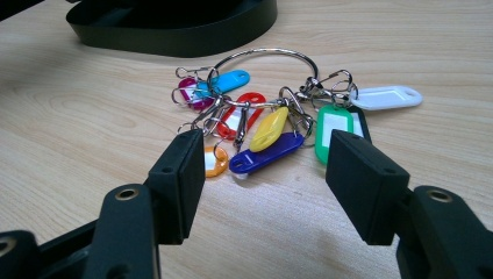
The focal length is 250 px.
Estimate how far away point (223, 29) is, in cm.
23.6
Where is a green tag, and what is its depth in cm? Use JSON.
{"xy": [334, 119], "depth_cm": 15.5}
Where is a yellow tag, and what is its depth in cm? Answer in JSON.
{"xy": [271, 127], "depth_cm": 14.9}
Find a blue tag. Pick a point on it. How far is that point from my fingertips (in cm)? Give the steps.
Where the fingertips would meet: at (266, 154), depth ≈ 11.2 cm
Blue tag: at (247, 161), depth ≈ 14.7 cm
Ahead = object depth - fingertip depth = 14.7 - 11.2 = 3.5 cm
Right of the fingertips ≈ -0.8 cm
Down from the fingertips ≈ 0.6 cm
Distance = √(ahead² + right² + down²) = √(3.5² + (-0.8)² + 0.6²) = 3.6 cm
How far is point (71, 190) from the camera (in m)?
0.167
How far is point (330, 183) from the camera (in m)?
0.098
